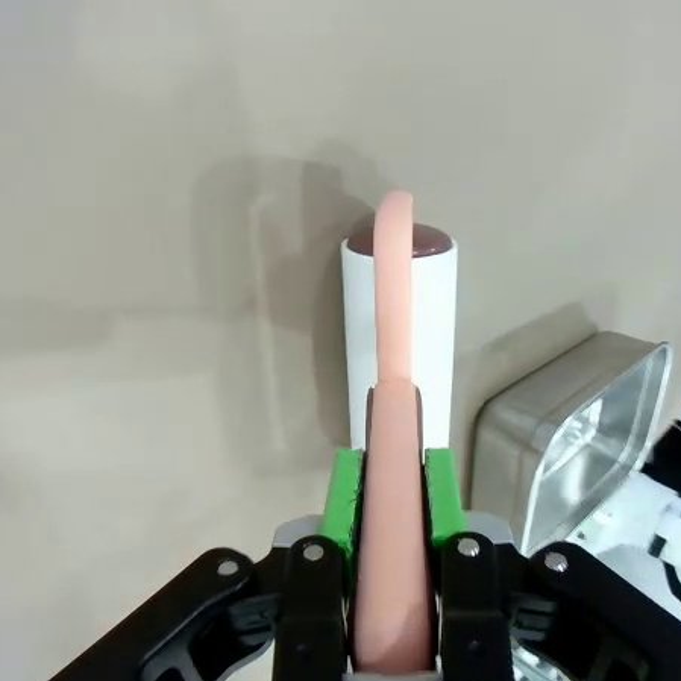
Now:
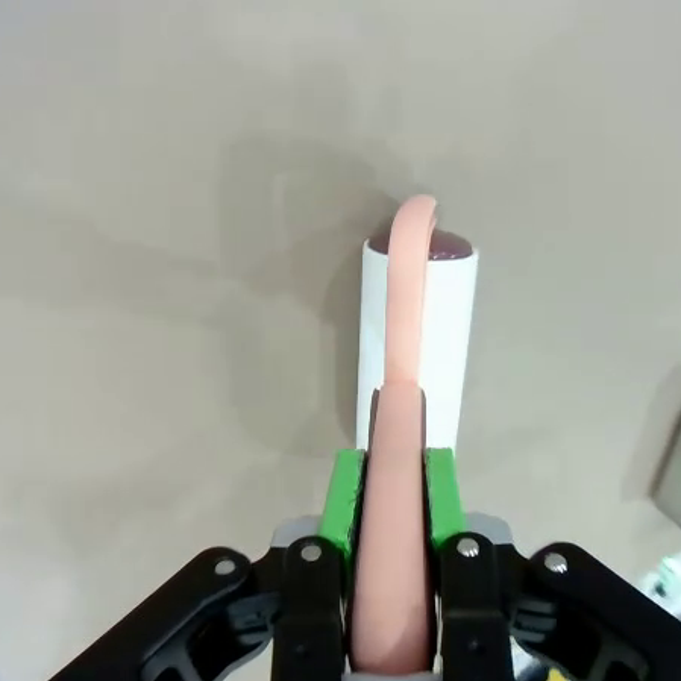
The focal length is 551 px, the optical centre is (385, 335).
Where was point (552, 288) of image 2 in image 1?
[82, 391]
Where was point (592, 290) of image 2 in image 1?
[170, 360]
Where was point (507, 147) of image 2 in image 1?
out of view
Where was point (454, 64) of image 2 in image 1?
out of view
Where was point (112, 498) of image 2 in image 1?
out of view
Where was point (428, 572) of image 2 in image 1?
on the gripper
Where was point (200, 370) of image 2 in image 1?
out of view
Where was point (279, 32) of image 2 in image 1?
out of view
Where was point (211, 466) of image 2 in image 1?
out of view
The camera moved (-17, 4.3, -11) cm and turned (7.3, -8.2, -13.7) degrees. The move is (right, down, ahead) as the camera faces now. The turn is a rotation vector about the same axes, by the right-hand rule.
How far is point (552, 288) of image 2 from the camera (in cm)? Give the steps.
Match in image 1: (82, 391)
Lens distortion: too large to triangulate
Depth by eye ≈ 28.4 cm
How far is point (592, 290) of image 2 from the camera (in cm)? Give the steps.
Match in image 1: (170, 360)
Lens distortion: too large to triangulate
Depth by eye ≈ 30.0 cm
